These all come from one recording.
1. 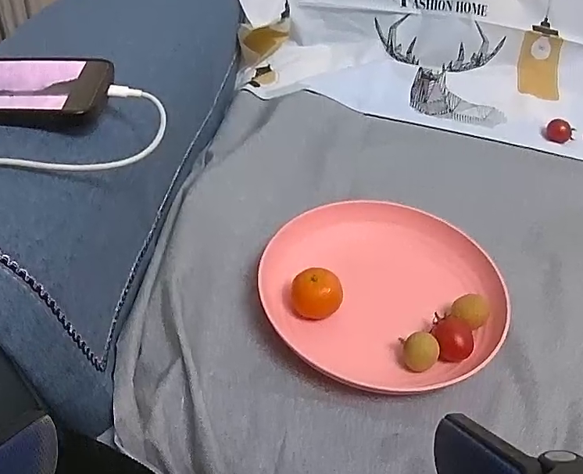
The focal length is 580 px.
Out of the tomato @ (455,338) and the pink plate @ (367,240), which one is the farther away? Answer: pink plate
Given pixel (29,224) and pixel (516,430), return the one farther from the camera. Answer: pixel (516,430)
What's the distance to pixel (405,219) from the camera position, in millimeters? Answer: 510
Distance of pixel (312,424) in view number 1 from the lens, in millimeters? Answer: 372
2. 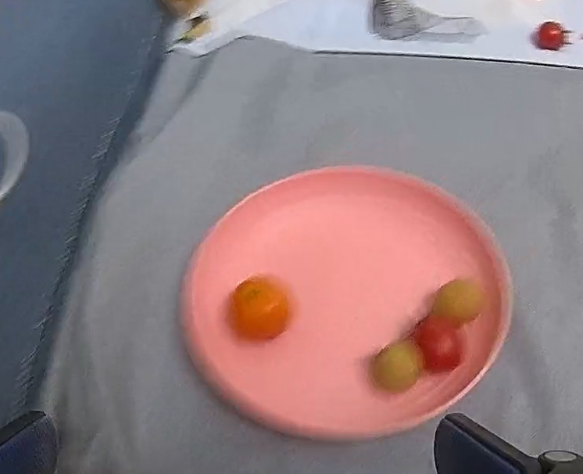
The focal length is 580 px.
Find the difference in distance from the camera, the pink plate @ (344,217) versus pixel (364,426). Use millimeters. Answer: 97
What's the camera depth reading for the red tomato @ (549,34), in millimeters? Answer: 527
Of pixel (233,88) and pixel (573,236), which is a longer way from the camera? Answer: pixel (233,88)
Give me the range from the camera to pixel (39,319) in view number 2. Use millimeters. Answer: 332
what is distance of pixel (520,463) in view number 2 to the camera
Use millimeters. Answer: 99
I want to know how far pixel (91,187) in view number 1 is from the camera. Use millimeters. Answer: 348
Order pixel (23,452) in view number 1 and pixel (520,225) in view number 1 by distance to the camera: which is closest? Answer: pixel (23,452) in view number 1
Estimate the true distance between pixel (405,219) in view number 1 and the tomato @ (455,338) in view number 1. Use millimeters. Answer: 138
